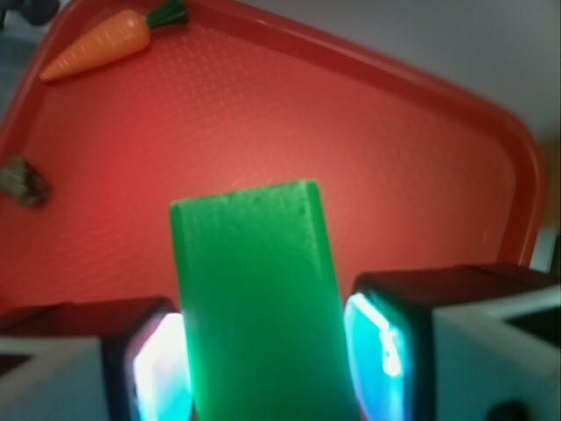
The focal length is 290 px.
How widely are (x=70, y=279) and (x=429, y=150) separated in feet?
1.009

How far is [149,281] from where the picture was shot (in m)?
0.224

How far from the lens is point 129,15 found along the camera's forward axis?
22.0 cm

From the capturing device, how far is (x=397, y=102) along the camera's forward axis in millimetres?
234

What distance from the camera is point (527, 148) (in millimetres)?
218

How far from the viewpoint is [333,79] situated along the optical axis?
23.6cm

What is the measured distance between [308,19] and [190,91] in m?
0.113

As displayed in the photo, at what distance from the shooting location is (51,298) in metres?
0.221

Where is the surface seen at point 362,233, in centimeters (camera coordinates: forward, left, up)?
(22.5, -7.4, -1.5)

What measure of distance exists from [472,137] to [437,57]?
0.238 feet

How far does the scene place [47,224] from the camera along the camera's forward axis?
225mm

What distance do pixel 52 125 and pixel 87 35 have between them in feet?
0.264

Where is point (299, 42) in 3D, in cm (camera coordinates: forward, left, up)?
(22.8, -2.6, 13.9)

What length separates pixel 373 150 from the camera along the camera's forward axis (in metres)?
0.231

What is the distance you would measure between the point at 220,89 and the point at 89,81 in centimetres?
11.4

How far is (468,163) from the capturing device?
22.9 cm

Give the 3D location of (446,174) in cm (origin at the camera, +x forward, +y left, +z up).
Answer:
(22.9, -14.6, 3.3)

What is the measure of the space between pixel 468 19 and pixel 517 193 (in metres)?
0.157
